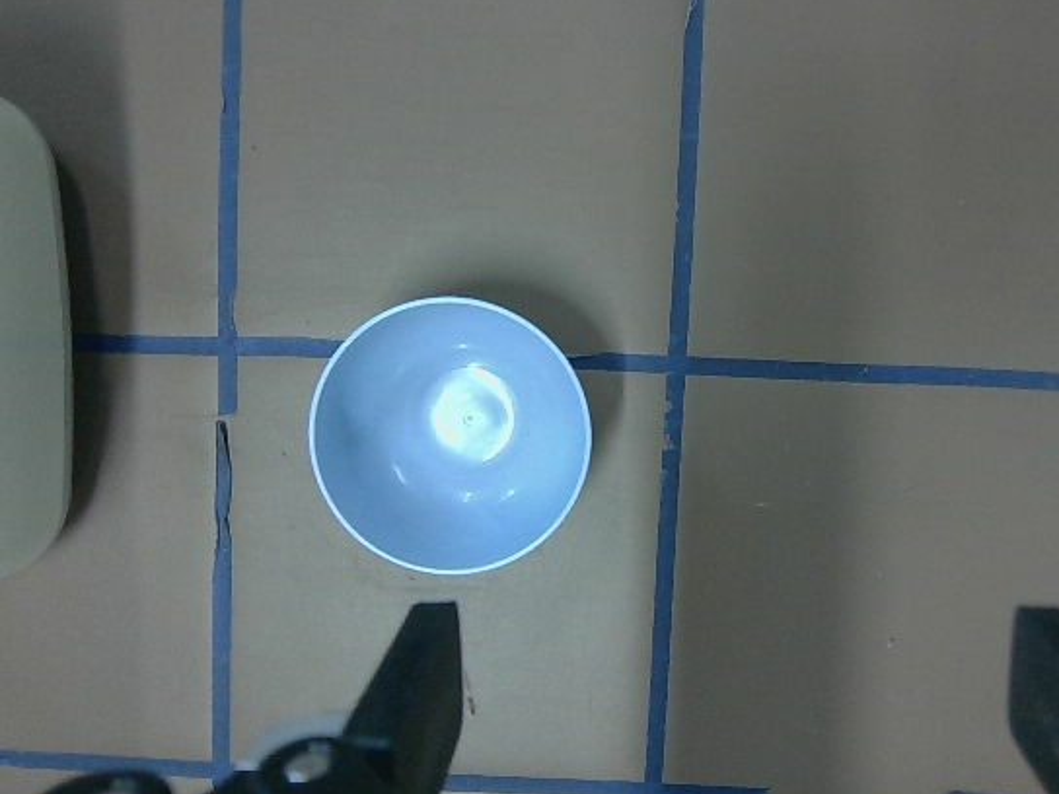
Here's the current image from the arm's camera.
Looking at the bowl at (448,427), how wide is it? Report lengths in mm. Answer: approx. 137 mm
